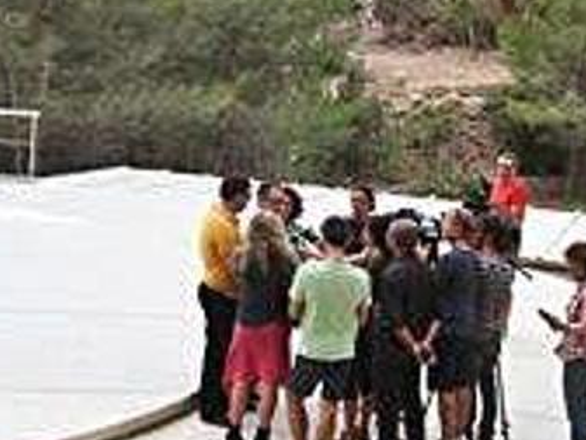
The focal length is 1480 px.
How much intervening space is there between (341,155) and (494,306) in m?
28.0

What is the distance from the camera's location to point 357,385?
8015mm

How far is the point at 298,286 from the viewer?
24.5 feet

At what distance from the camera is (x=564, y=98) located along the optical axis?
3914 centimetres

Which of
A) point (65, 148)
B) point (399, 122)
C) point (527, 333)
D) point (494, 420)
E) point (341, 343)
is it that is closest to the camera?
point (341, 343)

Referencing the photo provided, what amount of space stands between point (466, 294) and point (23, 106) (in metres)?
22.0

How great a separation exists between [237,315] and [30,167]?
15.2 meters

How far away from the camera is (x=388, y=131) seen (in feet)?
127

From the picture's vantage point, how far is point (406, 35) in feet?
142

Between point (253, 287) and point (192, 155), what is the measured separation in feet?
75.4

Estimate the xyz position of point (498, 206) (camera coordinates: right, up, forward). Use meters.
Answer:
(1.67, 0.11, 12.24)

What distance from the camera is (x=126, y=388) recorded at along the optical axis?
30.2ft

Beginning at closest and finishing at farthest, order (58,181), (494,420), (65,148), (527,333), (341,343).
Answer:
(341,343) < (494,420) < (527,333) < (58,181) < (65,148)

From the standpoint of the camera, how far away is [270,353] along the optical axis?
7921mm

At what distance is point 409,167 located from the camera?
3908 centimetres

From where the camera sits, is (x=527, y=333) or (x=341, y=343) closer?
(x=341, y=343)

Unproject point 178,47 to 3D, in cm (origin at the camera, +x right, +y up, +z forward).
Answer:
(-239, 357, 3089)

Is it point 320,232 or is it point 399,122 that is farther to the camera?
point 399,122

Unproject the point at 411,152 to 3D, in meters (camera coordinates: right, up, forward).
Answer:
(3.13, 1.79, 39.83)

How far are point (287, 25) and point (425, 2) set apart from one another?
2512 centimetres

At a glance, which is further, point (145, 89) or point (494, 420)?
point (145, 89)

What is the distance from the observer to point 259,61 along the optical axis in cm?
3263

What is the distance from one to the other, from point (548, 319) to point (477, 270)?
106cm
